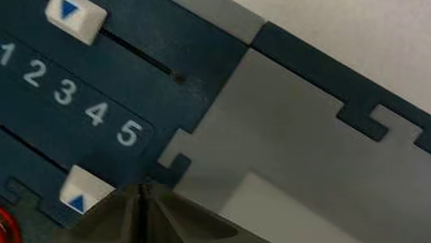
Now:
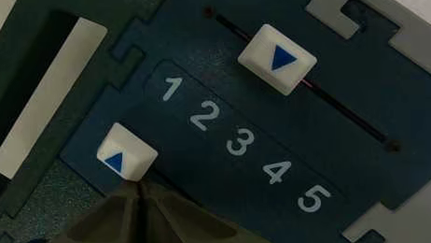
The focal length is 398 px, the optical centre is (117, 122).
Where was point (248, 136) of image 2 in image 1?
[70, 86]
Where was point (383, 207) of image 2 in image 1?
[184, 131]
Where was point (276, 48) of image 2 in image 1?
[62, 1]
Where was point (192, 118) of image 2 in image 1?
[25, 76]
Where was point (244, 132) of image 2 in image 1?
[67, 82]
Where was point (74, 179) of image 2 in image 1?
out of view
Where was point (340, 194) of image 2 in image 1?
[149, 125]
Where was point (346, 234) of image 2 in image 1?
[161, 161]
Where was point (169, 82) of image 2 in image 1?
[4, 49]
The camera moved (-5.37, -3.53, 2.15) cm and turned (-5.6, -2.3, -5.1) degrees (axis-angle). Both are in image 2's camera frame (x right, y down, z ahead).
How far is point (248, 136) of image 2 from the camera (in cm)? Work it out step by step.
Match in image 1: (70, 86)
Lens distortion: small
With the camera's turn undone = (70, 86) rotated by (5.6, 2.3, 5.1) degrees = (91, 43)
Disparity in x = 91 - 248 = -157 px
Pixels from centre = 91 - 117 = -26 px
Depth = (focal length · move right - pixels from centre · move ahead) / disparity = (398 · (-5.37) - (-26) · 2.15) / (-157) = (-2137.26 - (-55.9)) / (-157) = -2081.36 / (-157) = 13.3 cm
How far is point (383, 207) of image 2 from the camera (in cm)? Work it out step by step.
Match in image 1: (184, 131)
Lens distortion: small
With the camera's turn undone = (184, 131) rotated by (5.6, 2.3, 5.1) degrees = (201, 99)
Disparity in x = 201 - 383 = -182 px
Pixels from centre = 201 - 117 = 84 px
Depth = (focal length · move right - pixels from centre · move ahead) / disparity = (398 · (-5.37) - 84 · 2.15) / (-182) = (-2137.26 - 180.6) / (-182) = -2317.86 / (-182) = 12.7 cm
